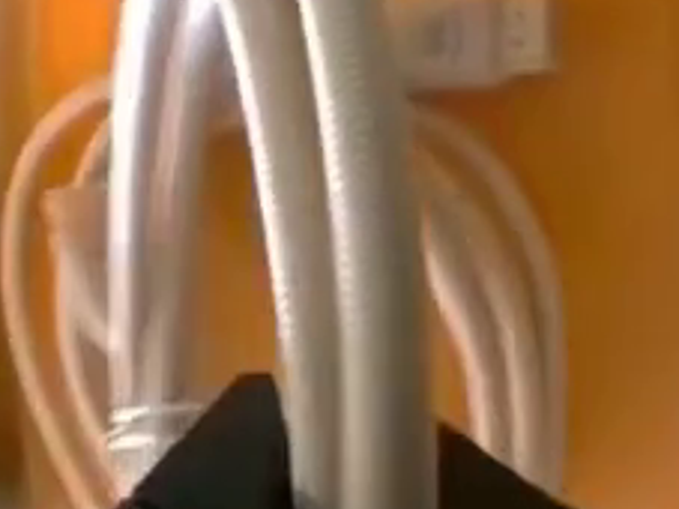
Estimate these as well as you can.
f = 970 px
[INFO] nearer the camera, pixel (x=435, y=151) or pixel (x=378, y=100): pixel (x=378, y=100)
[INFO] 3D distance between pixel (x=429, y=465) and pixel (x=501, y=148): 133 millimetres
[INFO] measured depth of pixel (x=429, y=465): 78 millimetres
